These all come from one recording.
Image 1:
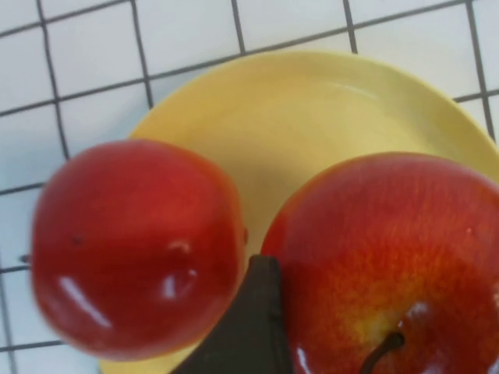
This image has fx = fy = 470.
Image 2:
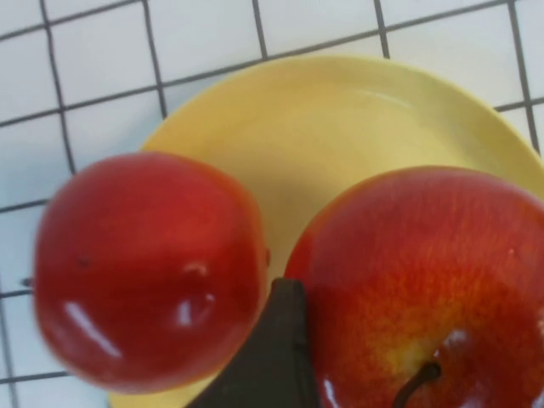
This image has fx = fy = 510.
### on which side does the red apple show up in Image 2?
left

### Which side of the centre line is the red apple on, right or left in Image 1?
left

